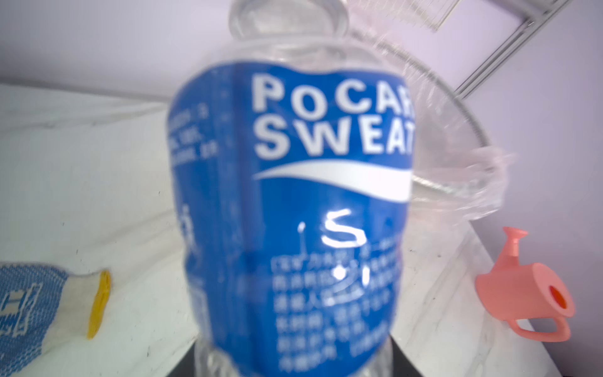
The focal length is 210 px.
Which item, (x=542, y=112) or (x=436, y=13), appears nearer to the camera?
(x=436, y=13)

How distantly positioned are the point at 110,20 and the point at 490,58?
0.930 meters

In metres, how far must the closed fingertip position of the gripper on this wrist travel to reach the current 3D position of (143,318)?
0.314

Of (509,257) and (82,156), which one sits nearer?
(82,156)

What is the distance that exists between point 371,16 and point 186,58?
1.214 feet

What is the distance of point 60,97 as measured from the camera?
41.2 centimetres

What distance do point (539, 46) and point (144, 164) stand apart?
97.2 centimetres

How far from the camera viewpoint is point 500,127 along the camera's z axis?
62.3cm

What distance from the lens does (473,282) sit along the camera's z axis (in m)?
0.523

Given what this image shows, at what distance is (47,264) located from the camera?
11.32 inches

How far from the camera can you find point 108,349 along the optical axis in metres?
0.268

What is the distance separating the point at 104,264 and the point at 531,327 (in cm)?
90.0

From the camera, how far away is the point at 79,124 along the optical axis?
39.8cm

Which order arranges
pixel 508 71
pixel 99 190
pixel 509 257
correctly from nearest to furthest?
pixel 99 190 < pixel 509 257 < pixel 508 71

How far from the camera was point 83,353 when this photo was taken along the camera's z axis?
0.260 metres

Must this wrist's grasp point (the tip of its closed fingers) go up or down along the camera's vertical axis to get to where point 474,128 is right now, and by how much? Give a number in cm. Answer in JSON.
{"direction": "up", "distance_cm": 12.3}

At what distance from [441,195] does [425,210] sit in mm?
22

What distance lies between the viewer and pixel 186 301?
318 mm

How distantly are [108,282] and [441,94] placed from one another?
552 mm

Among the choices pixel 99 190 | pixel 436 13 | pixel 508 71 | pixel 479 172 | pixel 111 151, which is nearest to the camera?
pixel 479 172

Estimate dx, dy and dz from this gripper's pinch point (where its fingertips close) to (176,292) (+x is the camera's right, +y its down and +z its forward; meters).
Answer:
(-0.179, 0.100, 0.225)

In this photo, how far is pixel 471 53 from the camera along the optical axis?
0.595 metres

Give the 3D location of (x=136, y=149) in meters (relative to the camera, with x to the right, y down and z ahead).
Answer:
(-0.308, -0.065, 0.411)

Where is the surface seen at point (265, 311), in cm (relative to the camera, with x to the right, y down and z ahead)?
(-0.7, 2.6, 4.7)

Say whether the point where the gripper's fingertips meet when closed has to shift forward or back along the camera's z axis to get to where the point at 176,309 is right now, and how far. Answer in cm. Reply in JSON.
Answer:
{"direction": "forward", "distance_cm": 21.5}

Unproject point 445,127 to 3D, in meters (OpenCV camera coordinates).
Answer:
(0.225, -0.082, 0.320)

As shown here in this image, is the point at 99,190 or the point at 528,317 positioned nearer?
the point at 99,190
